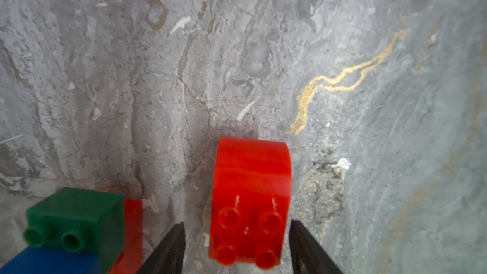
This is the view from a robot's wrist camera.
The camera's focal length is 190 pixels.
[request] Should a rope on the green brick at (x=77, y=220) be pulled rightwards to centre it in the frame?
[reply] yes
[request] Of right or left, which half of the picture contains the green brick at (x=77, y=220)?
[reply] left
